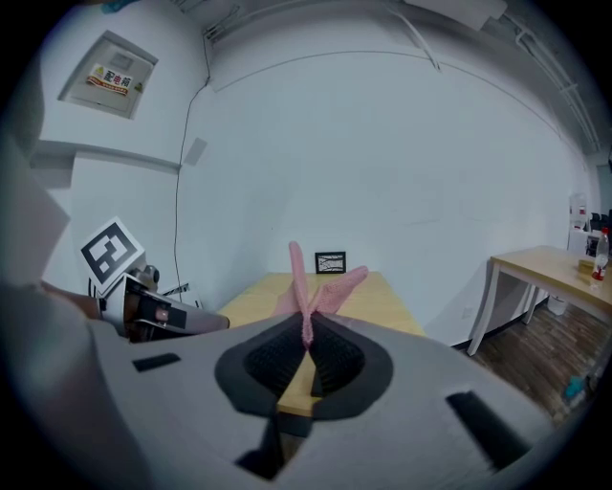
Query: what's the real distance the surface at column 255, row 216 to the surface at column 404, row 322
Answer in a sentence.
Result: The segment joining the surface at column 255, row 216 and the surface at column 404, row 322 has a length of 771 mm.
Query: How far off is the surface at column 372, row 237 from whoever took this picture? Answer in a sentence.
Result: The camera is separated from the surface at column 372, row 237 by 635 mm.
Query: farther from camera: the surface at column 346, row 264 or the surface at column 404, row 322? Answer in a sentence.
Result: Of the surface at column 346, row 264 and the surface at column 404, row 322, the one farther from the camera is the surface at column 346, row 264.
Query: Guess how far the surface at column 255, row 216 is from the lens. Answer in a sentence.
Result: The surface at column 255, row 216 is at a depth of 748 mm.
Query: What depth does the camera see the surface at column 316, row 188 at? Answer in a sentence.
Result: The camera's distance to the surface at column 316, row 188 comes out to 658 mm.
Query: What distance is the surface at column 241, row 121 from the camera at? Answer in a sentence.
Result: The camera is separated from the surface at column 241, row 121 by 689 mm.
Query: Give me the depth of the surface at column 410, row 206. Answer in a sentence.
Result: The camera sees the surface at column 410, row 206 at a depth of 570 mm.
